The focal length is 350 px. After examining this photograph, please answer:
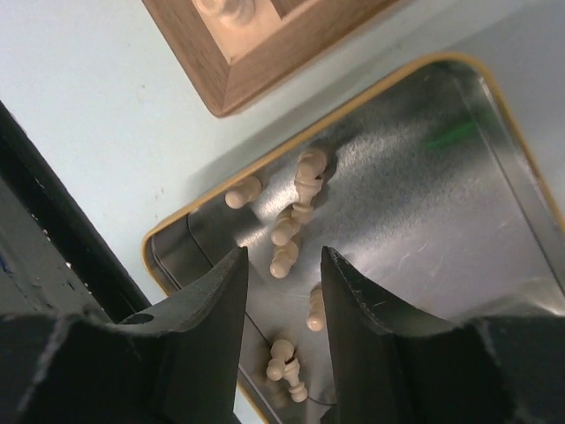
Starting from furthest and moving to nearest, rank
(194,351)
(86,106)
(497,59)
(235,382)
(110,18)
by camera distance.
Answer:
(86,106)
(110,18)
(497,59)
(235,382)
(194,351)

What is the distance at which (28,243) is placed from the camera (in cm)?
27.2

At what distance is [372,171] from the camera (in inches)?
7.65

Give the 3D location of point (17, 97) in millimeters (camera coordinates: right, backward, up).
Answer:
(-184, -234, 80)

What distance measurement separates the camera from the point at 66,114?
0.753 ft

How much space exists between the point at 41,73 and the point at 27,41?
0.020 meters

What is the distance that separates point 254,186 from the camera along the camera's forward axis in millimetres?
202

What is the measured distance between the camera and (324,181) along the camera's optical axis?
20.2 centimetres

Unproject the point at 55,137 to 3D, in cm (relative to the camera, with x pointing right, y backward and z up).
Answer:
(-16.1, -23.8, 5.3)

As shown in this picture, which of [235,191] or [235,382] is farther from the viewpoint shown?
[235,191]

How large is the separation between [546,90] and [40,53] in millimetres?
293

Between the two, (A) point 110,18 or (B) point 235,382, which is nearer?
(B) point 235,382

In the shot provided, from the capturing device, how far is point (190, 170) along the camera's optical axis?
22.4 cm

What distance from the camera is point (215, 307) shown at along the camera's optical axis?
0.084m

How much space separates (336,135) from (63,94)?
0.597 feet

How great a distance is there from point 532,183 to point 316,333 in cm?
16.0

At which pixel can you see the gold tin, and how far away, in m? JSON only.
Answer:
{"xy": [441, 177], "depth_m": 0.187}

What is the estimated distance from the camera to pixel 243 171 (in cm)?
15.6
